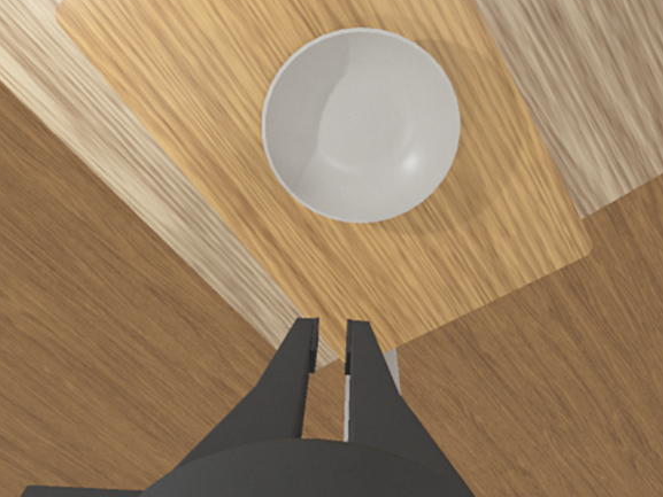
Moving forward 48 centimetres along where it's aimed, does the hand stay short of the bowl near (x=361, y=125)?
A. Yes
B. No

B. No

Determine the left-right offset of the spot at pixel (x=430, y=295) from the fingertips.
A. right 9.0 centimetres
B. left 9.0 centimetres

A. right 9.0 centimetres

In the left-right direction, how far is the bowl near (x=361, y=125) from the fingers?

right 1.0 centimetres

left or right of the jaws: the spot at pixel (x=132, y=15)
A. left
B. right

A. left

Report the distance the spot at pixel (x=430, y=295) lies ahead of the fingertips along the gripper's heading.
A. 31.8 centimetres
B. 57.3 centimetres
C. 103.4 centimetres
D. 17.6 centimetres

A. 31.8 centimetres

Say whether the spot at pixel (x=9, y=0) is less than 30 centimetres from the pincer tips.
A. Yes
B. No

B. No

